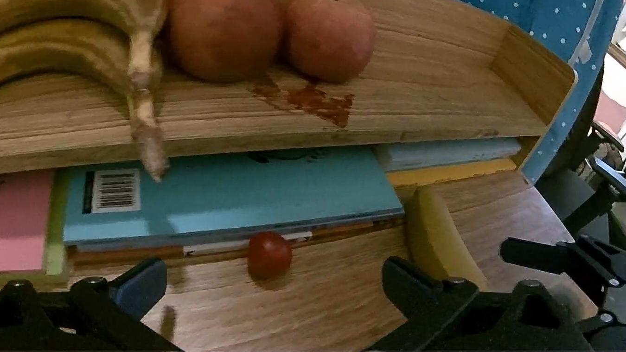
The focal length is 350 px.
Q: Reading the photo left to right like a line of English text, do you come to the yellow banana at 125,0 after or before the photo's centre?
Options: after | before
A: before
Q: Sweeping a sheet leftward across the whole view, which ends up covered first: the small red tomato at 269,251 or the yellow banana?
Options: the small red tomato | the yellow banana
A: the small red tomato
